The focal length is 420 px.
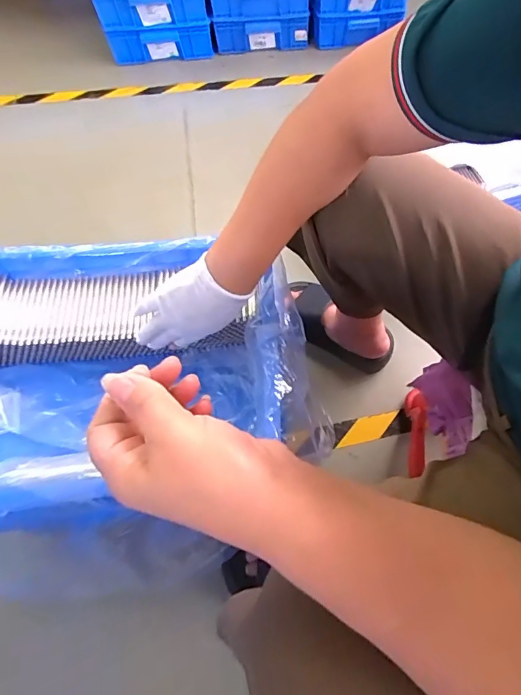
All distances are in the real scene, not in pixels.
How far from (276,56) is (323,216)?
110.5 cm

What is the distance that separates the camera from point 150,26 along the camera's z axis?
43.90 inches

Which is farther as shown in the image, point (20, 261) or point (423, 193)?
point (20, 261)

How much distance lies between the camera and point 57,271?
605mm

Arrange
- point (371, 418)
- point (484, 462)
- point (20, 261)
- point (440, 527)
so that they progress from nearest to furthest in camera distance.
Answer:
point (440, 527) < point (484, 462) < point (20, 261) < point (371, 418)

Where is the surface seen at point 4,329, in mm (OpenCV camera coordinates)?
(-307, -32, 591)

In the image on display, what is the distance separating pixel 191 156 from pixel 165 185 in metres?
0.131

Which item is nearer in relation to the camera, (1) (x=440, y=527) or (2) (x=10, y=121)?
(1) (x=440, y=527)

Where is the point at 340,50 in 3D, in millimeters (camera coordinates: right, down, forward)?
(257, -955, 1197)

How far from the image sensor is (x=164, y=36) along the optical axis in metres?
1.144

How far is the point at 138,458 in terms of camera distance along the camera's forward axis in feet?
0.814

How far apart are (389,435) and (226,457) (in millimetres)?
588

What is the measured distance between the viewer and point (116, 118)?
1167 mm

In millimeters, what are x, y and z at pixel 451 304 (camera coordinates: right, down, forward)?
(206, -48, 420)

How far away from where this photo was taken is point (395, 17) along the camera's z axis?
1128mm

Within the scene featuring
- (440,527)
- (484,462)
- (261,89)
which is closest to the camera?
(440,527)

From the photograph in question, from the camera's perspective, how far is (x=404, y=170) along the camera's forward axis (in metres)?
0.389

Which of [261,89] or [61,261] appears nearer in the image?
[61,261]

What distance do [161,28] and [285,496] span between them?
53.50 inches

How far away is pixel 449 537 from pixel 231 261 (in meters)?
0.313

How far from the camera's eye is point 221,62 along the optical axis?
1216mm

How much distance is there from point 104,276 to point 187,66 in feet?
3.156

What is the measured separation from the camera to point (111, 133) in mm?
1192
